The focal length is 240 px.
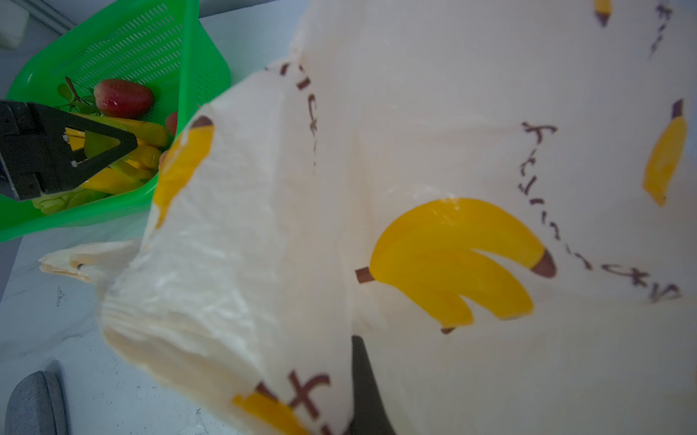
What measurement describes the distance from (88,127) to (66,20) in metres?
0.54

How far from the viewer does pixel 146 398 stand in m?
0.30

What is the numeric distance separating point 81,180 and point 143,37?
0.23 m

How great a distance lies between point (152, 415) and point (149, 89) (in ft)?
1.43

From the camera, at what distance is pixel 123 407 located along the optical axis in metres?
0.31

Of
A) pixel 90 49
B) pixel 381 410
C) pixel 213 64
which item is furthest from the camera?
pixel 90 49

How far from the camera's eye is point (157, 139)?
1.114 ft

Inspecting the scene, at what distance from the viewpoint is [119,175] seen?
327 millimetres

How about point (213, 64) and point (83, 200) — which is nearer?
point (213, 64)

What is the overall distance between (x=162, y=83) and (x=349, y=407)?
50.4 cm

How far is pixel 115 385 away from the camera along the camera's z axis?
322 millimetres

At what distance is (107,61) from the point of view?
36.5 centimetres

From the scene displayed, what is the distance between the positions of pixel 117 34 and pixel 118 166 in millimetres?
173

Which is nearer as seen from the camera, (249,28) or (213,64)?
(213,64)

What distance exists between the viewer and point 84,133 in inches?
9.85

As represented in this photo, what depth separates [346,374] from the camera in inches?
2.72

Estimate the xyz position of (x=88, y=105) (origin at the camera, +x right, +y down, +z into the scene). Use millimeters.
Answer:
(-428, -164, 408)

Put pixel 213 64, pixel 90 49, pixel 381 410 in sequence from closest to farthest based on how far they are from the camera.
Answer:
pixel 381 410, pixel 213 64, pixel 90 49

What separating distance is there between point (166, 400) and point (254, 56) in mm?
439

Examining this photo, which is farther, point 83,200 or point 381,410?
point 83,200

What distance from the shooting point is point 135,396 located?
0.31 metres

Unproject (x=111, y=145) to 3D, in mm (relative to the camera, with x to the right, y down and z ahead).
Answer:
(-256, -67, 268)

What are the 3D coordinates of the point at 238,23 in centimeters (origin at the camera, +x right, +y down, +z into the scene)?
(-16.6, -27.6, 38.4)
